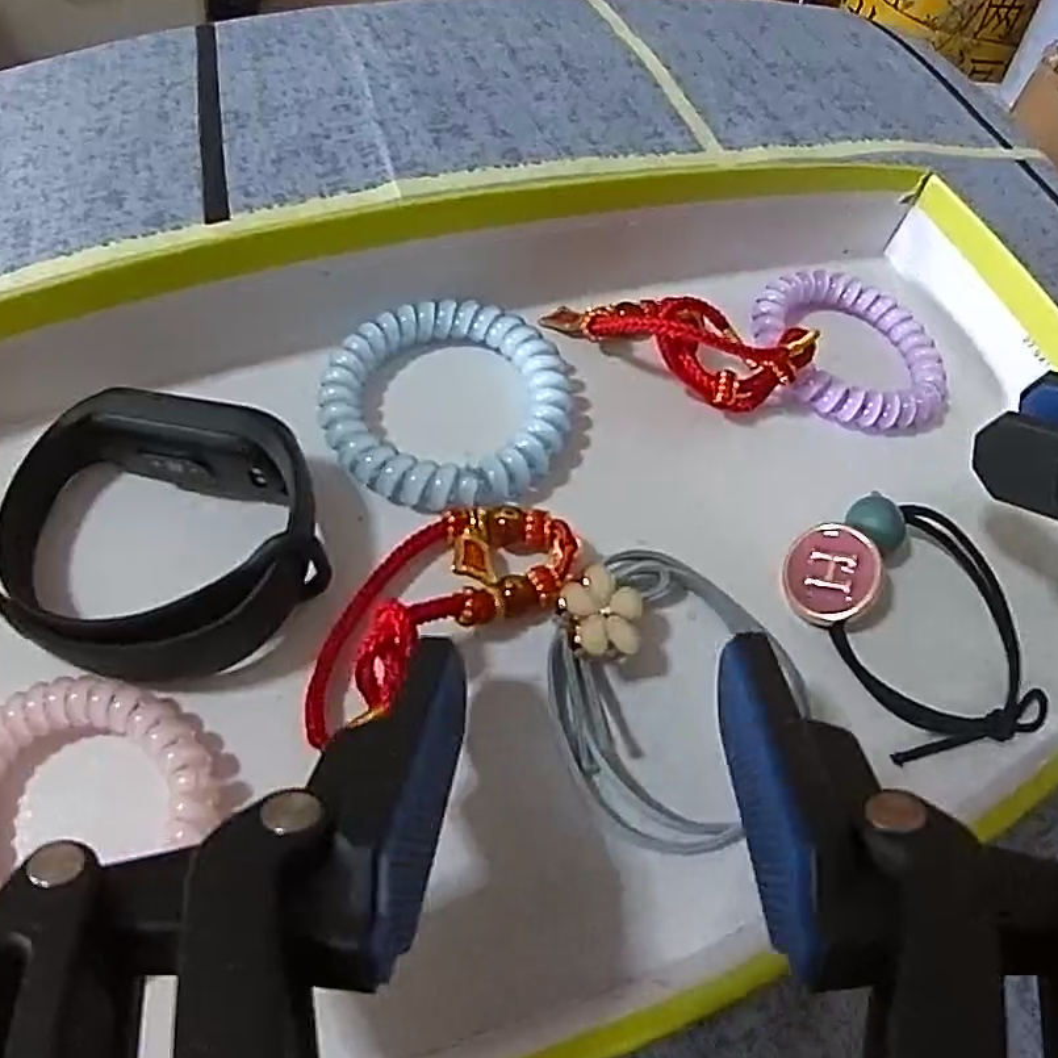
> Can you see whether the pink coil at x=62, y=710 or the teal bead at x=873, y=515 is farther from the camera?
The teal bead
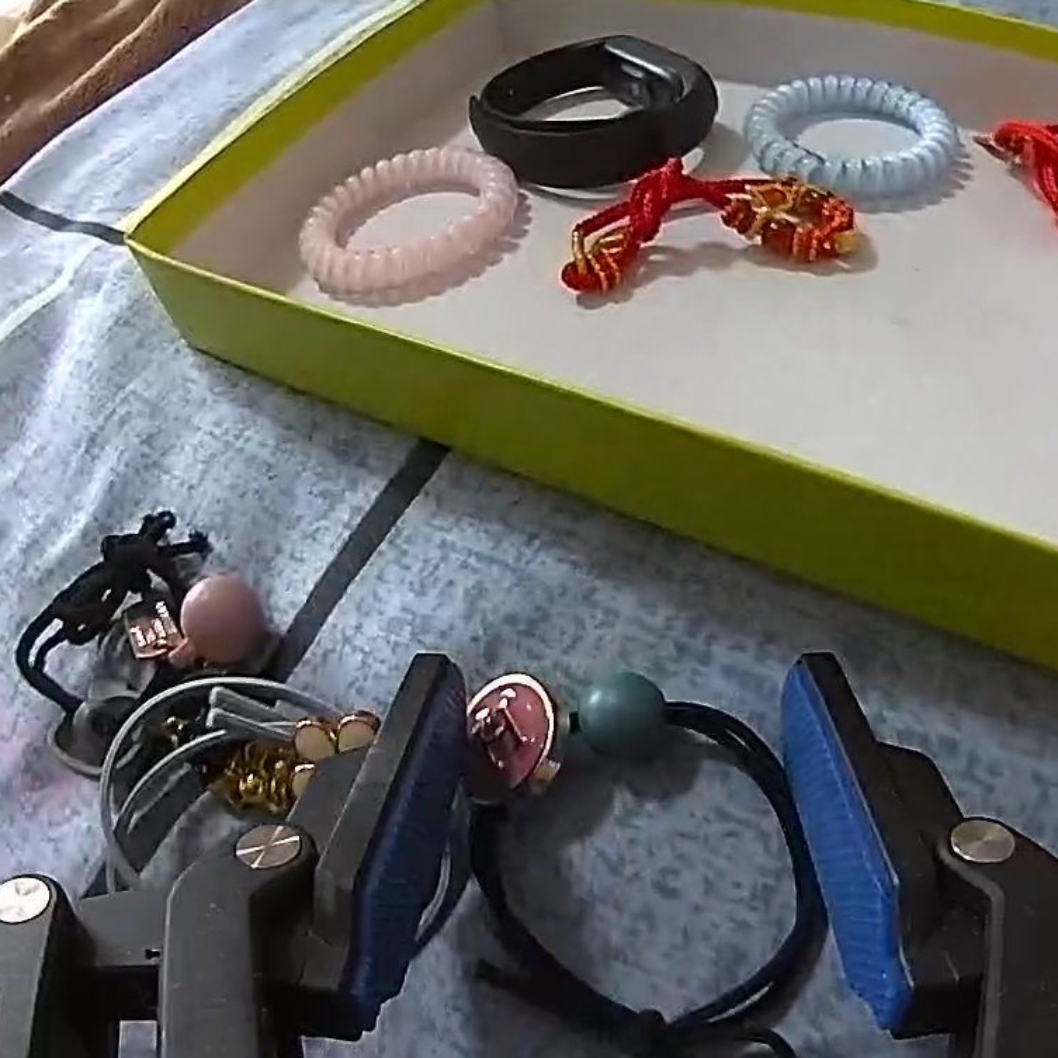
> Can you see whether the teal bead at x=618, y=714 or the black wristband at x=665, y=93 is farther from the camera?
The black wristband
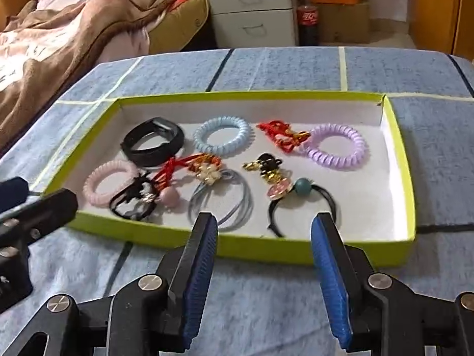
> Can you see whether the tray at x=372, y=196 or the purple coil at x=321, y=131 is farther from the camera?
The purple coil
